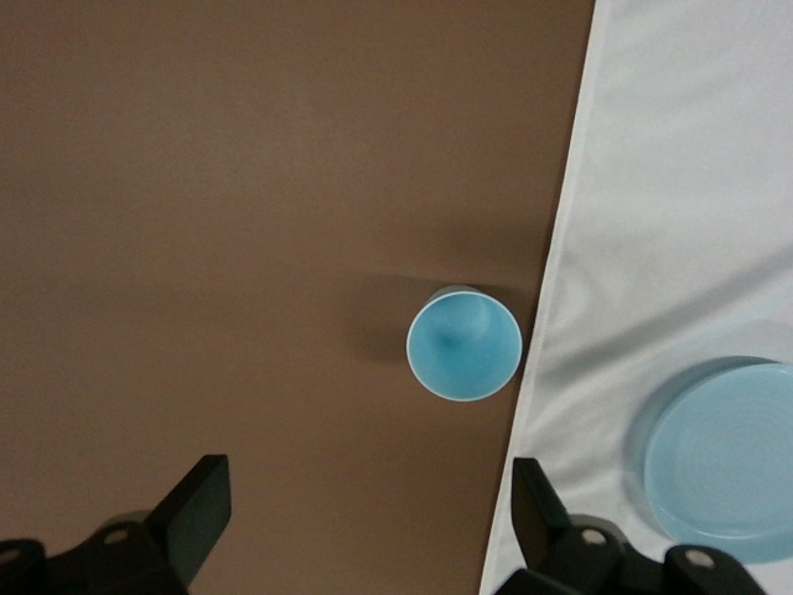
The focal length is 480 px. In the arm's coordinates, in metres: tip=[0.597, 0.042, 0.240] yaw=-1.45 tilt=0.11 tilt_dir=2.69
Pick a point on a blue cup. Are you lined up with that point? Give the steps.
Blue cup: at (464, 335)
Where the gripper would land: (404, 324)
Gap right in the image ~ 0.050 m
Gap up in the image ~ -0.009 m
Image right, in the arm's axes = (cos(yaw), sin(yaw)) = (cos(-1.45), sin(-1.45)) = (0.121, -0.993)
Image up, in the arm's axes = (-sin(yaw), cos(yaw)) = (0.993, 0.121)
Move = gap right * image right + gap up * image up = 0.050 * (0.121, -0.993) + (-0.009) * (0.993, 0.121) = (-0.003, -0.051) m
New position = tip + move = (0.597, 0.042) + (-0.003, -0.051) = (0.594, -0.009) m
Length of the move = sqrt((-0.003)**2 + (-0.051)**2) = 0.051 m
Lined up (within 0.02 m)? 0.051 >= 0.02, so no
